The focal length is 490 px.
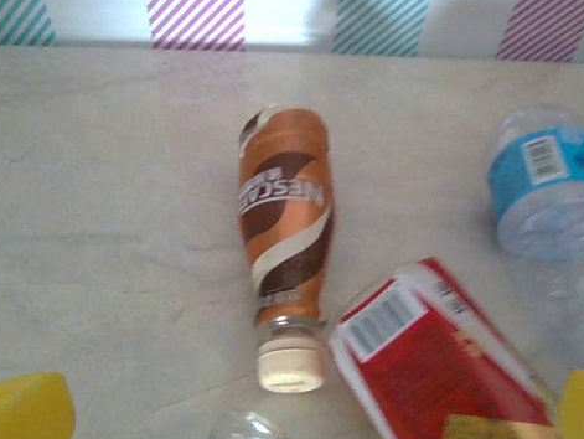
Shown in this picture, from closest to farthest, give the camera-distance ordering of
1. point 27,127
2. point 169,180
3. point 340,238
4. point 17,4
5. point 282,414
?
point 282,414, point 340,238, point 169,180, point 27,127, point 17,4

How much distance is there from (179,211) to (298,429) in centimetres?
15.8

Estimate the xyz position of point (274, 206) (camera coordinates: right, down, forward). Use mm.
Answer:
(-9, -7, 260)

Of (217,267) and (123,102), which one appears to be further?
(123,102)

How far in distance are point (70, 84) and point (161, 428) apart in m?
0.304

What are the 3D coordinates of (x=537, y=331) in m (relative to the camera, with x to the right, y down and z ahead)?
(0.142, 0.065, 0.274)

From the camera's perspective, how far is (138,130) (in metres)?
0.376

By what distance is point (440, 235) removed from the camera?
321mm

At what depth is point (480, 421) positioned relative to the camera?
0.176 meters

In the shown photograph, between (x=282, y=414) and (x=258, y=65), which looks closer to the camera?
(x=282, y=414)

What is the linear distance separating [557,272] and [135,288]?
229 millimetres

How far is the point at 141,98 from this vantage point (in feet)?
1.323

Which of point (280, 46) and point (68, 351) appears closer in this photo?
point (68, 351)

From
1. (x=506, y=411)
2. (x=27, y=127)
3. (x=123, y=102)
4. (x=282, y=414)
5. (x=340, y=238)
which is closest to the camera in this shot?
(x=506, y=411)

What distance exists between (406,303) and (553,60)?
1.443ft

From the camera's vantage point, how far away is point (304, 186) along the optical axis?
0.265 m

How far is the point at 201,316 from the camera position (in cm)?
27.2

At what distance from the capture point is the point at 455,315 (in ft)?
0.632

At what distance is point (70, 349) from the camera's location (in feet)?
0.838

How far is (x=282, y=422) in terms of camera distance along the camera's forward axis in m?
0.235

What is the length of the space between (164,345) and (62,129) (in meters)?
0.205

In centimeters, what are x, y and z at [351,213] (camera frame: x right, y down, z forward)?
(4.1, -0.4, 32.9)

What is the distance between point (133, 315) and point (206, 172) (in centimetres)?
11.9
